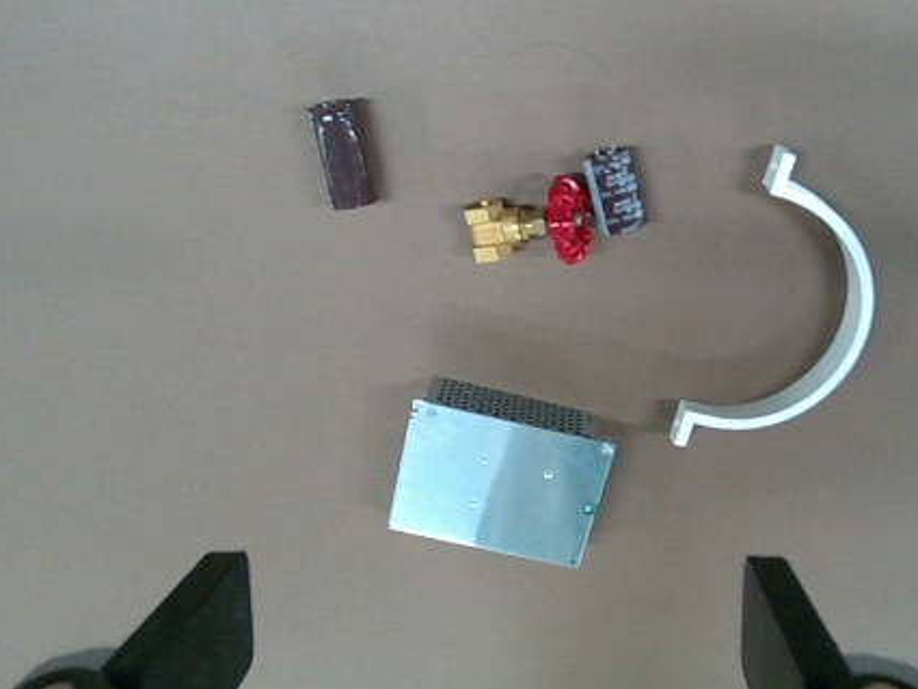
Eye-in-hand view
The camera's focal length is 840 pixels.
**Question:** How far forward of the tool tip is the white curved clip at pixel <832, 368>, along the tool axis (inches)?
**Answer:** Still 14 inches.

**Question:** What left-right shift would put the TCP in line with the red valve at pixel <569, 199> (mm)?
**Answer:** Maybe 21 millimetres right.

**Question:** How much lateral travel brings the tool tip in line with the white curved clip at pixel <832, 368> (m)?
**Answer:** From here, 0.19 metres right.

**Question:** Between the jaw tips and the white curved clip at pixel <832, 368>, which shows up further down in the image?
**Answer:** The jaw tips are further down in the image.

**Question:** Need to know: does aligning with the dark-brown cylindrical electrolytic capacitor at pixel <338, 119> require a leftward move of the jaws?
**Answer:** yes

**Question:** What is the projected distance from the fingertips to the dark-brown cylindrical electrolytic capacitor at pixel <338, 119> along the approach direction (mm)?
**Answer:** About 328 millimetres.

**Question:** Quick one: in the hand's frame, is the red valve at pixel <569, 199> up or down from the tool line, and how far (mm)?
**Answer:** Go 83 millimetres up.

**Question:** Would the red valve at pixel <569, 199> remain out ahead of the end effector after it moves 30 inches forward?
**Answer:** no

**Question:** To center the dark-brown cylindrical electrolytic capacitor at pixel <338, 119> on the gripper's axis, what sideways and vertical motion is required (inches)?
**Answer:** Move 4 inches left and 5 inches up.

